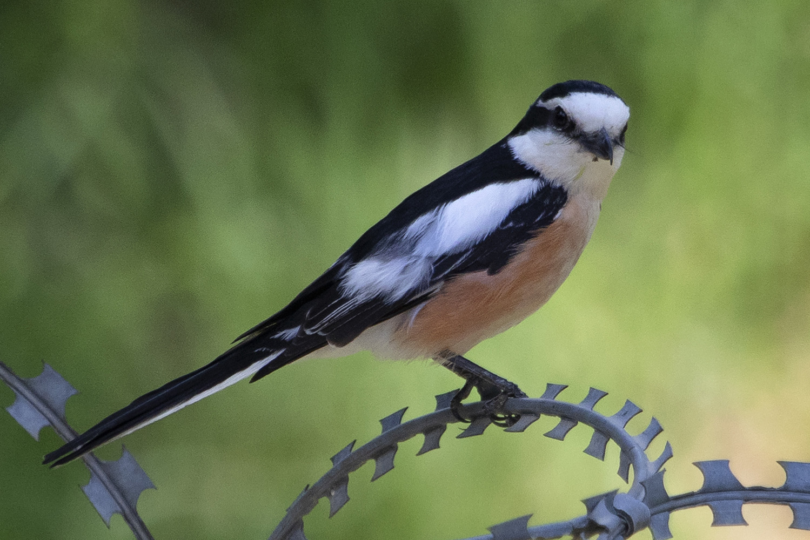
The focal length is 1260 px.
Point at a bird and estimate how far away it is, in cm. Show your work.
Pixel: (436, 262)
Edge pixels: (52, 465), (623, 149)
Span in the image = √((623 - 52)² + (465 - 149)²) = 653 px
True span ≈ 16.8 cm
Depth = focal length × true span / span in the image = 1260 × 16.8 / 653 = 32.4 cm
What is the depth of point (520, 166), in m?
0.335
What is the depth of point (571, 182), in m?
0.328
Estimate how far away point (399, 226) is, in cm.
33.3
